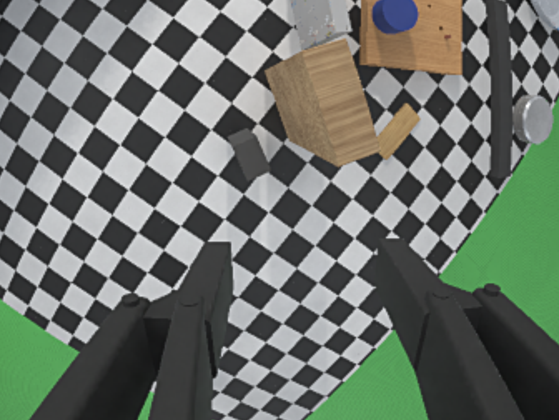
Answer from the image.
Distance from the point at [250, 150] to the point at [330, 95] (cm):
12.8
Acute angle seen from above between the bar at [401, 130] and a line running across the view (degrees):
49
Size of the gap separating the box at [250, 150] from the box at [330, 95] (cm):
4.6
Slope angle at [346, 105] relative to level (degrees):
0
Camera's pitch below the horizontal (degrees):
71
